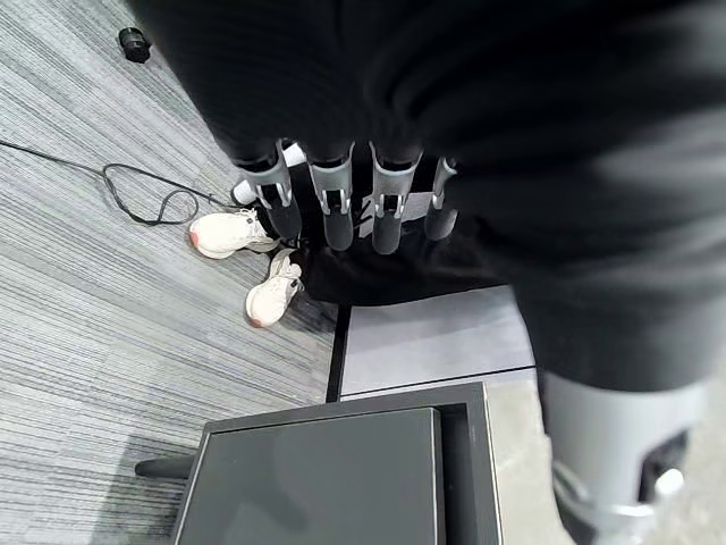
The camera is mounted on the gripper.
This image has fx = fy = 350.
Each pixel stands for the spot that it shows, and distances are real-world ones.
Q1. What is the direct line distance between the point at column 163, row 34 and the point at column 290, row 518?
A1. 38.6 cm.

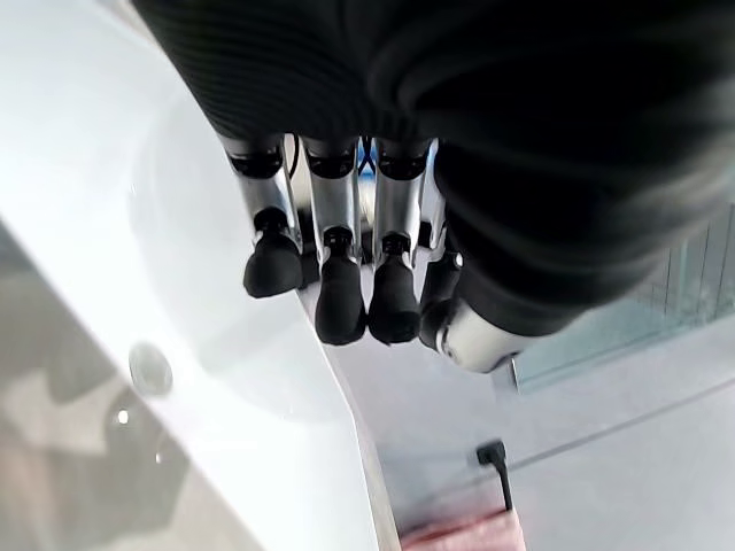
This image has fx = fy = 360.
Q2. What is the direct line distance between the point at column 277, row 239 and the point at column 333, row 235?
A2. 2.9 cm.

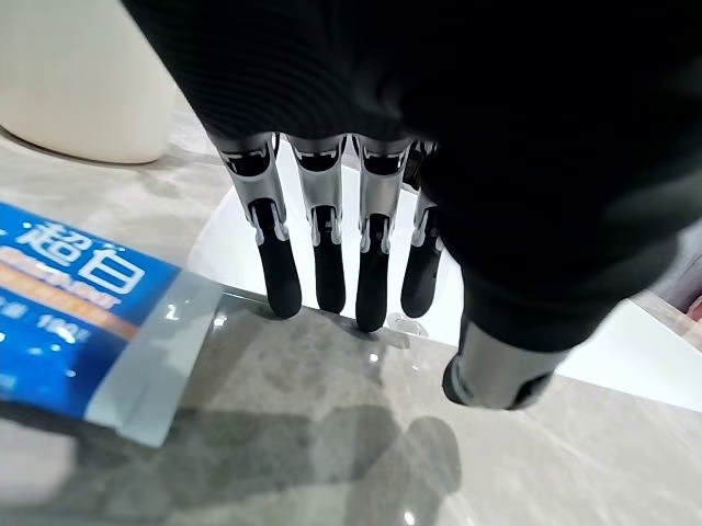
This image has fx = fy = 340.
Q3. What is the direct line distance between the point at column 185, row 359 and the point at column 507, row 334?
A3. 10.5 cm.

